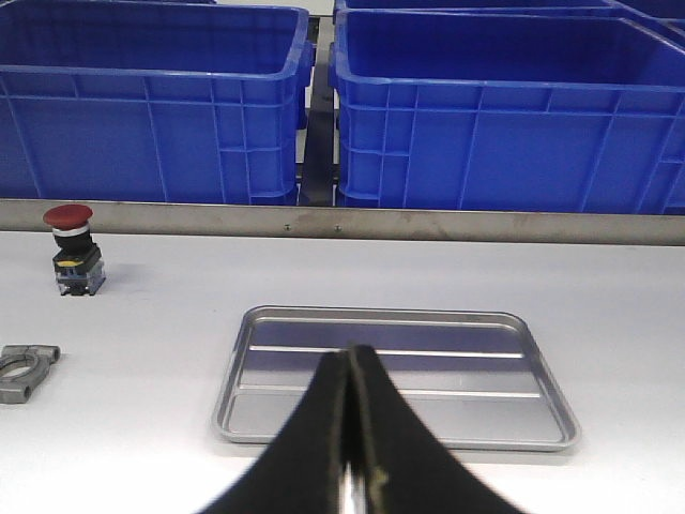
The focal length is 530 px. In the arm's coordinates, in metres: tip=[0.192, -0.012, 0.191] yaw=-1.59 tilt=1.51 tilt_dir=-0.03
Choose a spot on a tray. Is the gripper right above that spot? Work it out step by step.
Tray: at (469, 369)
Spot straight below the gripper: below the image
Error right in the image: about 0.101 m
Error up in the image: about 0.233 m
Image right, in the arm's axes = (cos(yaw), sin(yaw)) = (cos(-1.59), sin(-1.59)) = (-0.019, -1.000)
Image up, in the arm's axes = (-sin(yaw), cos(yaw)) = (1.000, -0.019)
Move = error right * image right + error up * image up = 0.101 * (-0.019, -1.000) + 0.233 * (1.000, -0.019) = (0.231, -0.105) m
Goal = tip + move = (0.192, -0.012) + (0.231, -0.105) = (0.423, -0.117) m
Distance to move = sqrt(0.231^2 + (-0.105)^2) = 0.254 m
Lined up (within 0.02 m)? 0.254 >= 0.02, so no
